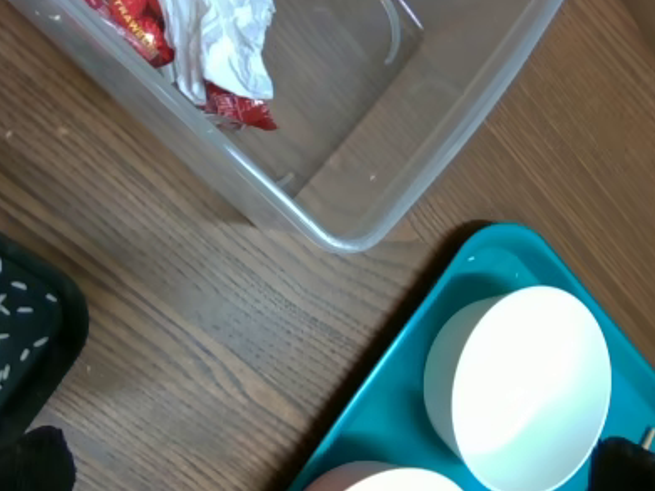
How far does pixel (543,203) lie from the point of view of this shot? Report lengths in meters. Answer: Depth: 0.372 m.
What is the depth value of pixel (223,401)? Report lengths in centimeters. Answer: Roughly 27.8 cm.
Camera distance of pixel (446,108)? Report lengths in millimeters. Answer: 241 mm or so.
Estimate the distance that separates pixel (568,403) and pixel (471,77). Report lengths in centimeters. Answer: My estimate is 21.2 cm.
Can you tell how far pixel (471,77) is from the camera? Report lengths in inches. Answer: Maybe 9.7 in.
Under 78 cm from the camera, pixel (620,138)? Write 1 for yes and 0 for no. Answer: 1
